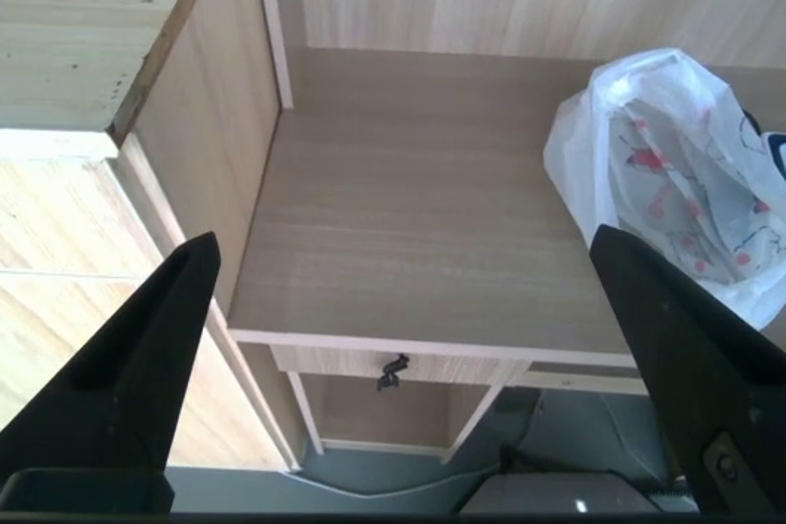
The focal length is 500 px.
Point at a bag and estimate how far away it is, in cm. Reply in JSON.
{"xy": [686, 160], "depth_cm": 56.6}
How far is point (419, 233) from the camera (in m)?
0.532
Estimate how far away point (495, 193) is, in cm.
56.5
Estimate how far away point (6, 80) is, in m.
0.277
